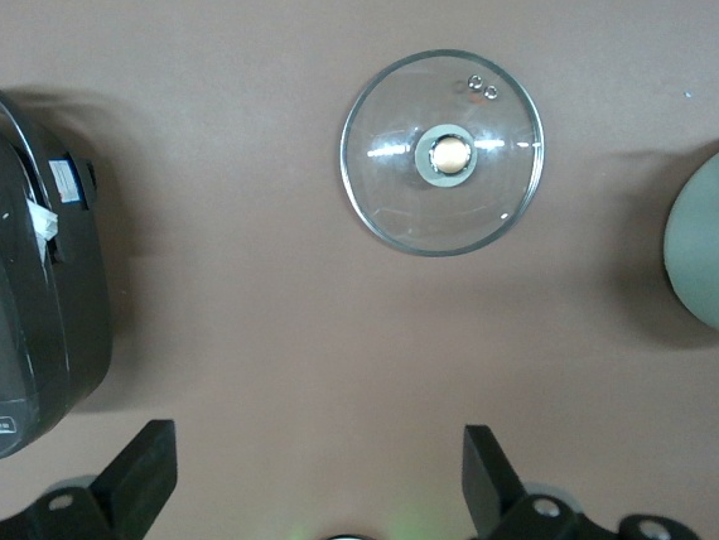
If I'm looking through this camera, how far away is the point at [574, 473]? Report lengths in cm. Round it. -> 68 centimetres
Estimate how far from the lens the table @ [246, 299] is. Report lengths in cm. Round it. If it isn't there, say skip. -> 63 centimetres
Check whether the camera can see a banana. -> no
